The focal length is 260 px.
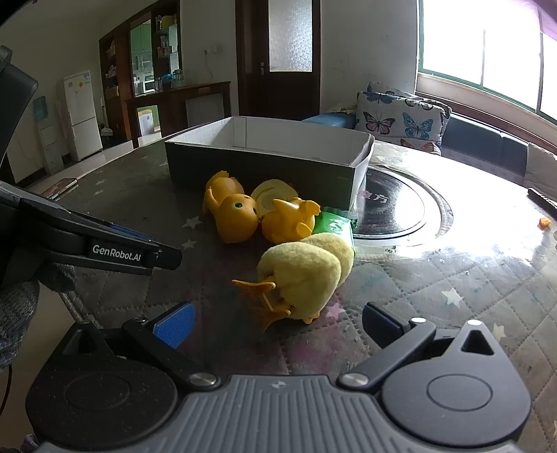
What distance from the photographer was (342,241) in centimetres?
19.1

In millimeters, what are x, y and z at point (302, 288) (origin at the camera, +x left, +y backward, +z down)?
(-14, -153, 28)

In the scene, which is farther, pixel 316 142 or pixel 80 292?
pixel 316 142

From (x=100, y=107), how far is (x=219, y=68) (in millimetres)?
2936

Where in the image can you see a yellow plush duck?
[302, 275]

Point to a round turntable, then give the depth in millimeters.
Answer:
[393,206], 336 millimeters

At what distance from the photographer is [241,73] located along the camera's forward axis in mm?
2107

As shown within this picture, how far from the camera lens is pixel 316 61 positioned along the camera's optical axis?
1.758m

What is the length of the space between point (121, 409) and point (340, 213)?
26.2 cm

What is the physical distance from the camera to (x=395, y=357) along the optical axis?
0.064 m

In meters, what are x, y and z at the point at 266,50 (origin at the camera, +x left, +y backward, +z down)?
(0.127, -2.086, -1.927)

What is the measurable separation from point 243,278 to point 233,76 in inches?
101.50

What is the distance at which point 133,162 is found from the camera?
0.482 meters

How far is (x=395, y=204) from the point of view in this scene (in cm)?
33.8

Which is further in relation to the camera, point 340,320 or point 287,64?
point 287,64

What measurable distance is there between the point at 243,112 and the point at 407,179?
2.345 metres

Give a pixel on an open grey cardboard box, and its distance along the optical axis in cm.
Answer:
(264, 166), 29.3 cm

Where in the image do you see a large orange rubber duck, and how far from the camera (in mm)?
[231,212], 231 mm

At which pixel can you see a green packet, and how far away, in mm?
(332,223), 236 mm

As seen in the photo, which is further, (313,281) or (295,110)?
(295,110)

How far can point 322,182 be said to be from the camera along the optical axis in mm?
276

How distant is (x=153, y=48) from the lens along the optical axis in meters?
2.415

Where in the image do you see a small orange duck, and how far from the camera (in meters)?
(287,220), 0.208 meters
